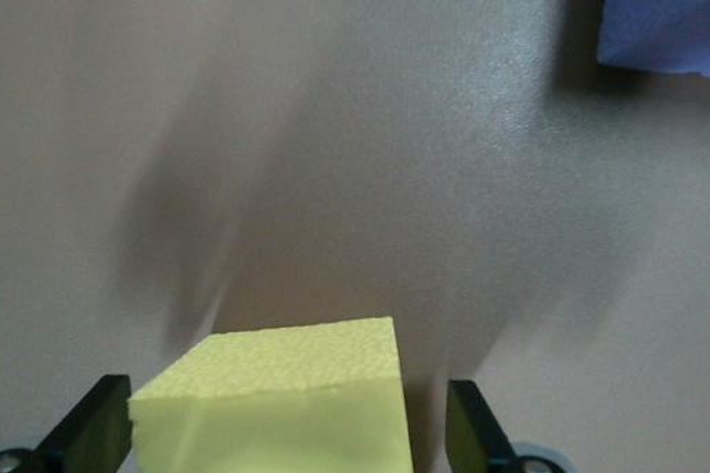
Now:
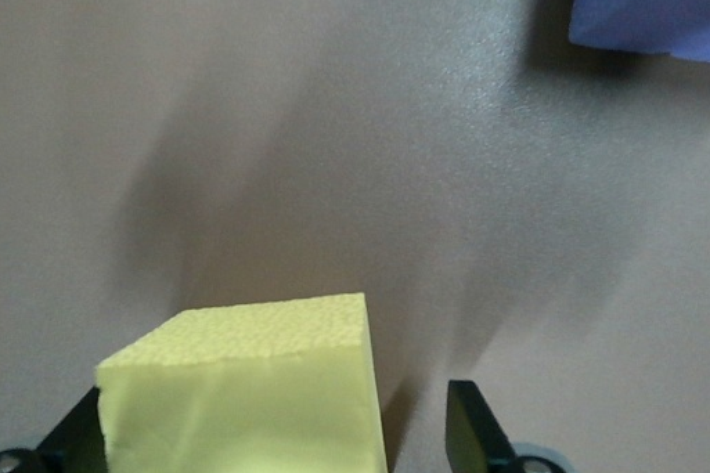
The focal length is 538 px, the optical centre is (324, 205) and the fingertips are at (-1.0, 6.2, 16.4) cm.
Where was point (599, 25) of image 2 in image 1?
[631, 47]
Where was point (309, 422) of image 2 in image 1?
[344, 451]
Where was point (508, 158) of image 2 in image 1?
[537, 180]
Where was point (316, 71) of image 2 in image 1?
[340, 93]
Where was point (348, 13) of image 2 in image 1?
[373, 35]
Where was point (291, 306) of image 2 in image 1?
[319, 331]
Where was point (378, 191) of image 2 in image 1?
[405, 214]
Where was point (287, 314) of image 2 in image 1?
[316, 340]
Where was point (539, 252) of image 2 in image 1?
[569, 275]
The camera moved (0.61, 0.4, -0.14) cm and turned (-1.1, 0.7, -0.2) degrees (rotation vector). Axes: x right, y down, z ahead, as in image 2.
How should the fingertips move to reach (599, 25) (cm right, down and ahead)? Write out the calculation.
Match in image 1: (631, 47)
Lens distortion: small
Corrected for the turn = (631, 47) rotated by (1.1, -0.7, 0.2) degrees = (625, 38)
Parallax in x = 625 - 599 = 26 px
Pixels from centre = 625 - 324 = 301 px
Depth = (focal length × move right - pixels from centre × move ahead) / parallax = (538 × 0.61 - 301 × (-0.14)) / 26 = (328.18 - (-42.14)) / 26 = 370.32 / 26 = 14.2 cm
Right of the camera = (x - centre x) × depth / focal length = (599 - 324) × 14.2 / 538 = 7.3 cm
Down from the camera = (y - centre y) × depth / focal length = (25 - 205) × 14.2 / 538 = -4.8 cm
Offset = (right, down, depth) - fingertips = (7.3, -4.8, 14.2) - (-1.0, 6.2, 16.4) = (8.3, -11.0, -2.2) cm
Between the fingers? no
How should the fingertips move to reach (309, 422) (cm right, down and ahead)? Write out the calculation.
Match in image 1: (344, 451)
Lens distortion: small
Corrected for the turn = (344, 451) rotated by (1.1, -0.7, 0.2) degrees = (336, 439)
Parallax in x = 336 - 309 = 27 px
Pixels from centre = 336 - 324 = 12 px
Depth = (focal length × move right - pixels from centre × move ahead) / parallax = (538 × 0.61 - 12 × (-0.14)) / 27 = (328.18 - (-1.68)) / 27 = 329.86 / 27 = 12.2 cm
Right of the camera = (x - centre x) × depth / focal length = (309 - 324) × 12.2 / 538 = -0.3 cm
Down from the camera = (y - centre y) × depth / focal length = (422 - 205) × 12.2 / 538 = 4.9 cm
Offset = (right, down, depth) - fingertips = (-0.3, 4.9, 12.2) - (-1.0, 6.2, 16.4) = (0.7, -1.3, -4.2) cm
Between the fingers? maybe
